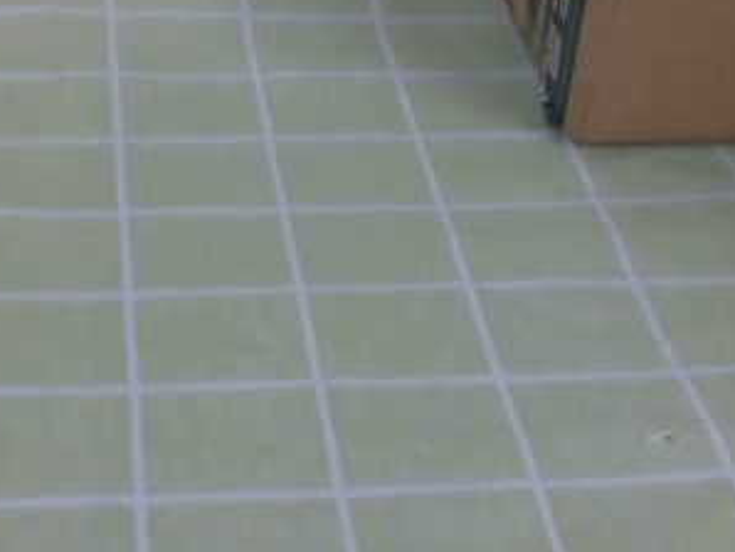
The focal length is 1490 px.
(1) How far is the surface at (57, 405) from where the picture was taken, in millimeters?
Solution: Somewhere near 378 mm.
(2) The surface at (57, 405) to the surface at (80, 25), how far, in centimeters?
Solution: Roughly 20.1 cm in a straight line.
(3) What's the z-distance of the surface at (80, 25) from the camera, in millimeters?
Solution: Roughly 535 mm from the viewpoint.
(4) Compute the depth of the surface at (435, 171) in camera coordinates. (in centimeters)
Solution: That's 48.1 cm.
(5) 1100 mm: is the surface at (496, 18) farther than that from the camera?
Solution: no
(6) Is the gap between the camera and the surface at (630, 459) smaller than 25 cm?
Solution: no
